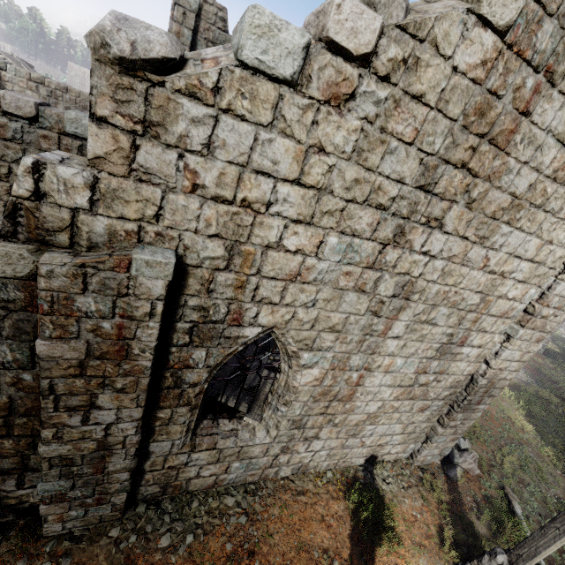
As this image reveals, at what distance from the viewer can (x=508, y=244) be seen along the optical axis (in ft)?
18.3

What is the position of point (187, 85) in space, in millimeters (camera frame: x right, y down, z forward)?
(-952, -1979, 2834)

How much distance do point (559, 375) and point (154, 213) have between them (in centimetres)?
2569

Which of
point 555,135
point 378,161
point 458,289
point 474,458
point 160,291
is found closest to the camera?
point 160,291

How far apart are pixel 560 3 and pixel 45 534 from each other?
1141 cm

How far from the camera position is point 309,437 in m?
6.99

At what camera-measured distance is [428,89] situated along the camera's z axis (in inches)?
141

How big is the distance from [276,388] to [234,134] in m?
5.04

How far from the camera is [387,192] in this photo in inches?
165

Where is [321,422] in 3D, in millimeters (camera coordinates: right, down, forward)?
(948, 3376, 6816)

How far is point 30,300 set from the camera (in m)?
3.40

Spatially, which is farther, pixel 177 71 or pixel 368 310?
pixel 368 310

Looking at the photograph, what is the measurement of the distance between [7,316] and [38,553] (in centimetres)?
481

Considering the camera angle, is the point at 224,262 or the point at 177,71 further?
the point at 224,262

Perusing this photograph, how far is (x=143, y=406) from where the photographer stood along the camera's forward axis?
441cm

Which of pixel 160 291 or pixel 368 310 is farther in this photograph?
pixel 368 310

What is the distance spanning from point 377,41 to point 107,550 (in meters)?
9.13

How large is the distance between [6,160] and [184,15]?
7124 mm

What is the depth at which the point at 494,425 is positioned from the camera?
11.9 metres

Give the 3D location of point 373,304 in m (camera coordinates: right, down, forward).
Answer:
(1.73, 0.41, 5.36)

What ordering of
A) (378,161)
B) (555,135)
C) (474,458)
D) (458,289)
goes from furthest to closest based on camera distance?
(474,458) → (458,289) → (555,135) → (378,161)

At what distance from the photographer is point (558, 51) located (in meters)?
3.84

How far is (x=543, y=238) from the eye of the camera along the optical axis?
5797 mm
